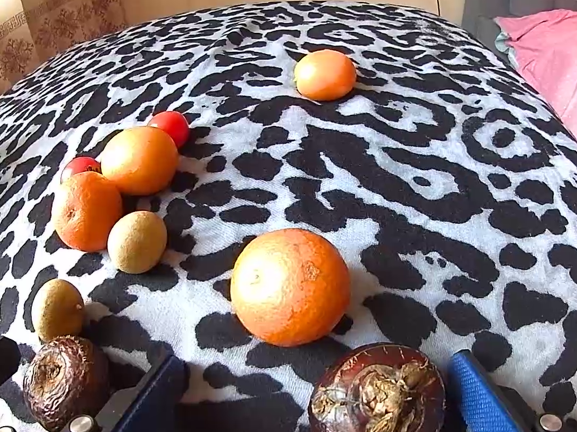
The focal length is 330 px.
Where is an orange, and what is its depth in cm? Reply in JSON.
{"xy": [290, 284], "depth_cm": 9.3}
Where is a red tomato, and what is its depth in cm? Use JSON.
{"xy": [172, 121], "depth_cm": 16.4}
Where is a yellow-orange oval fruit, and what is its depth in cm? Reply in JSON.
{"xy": [140, 160], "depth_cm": 13.5}
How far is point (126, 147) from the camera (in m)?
0.134
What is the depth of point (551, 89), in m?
0.786
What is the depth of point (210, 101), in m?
0.204
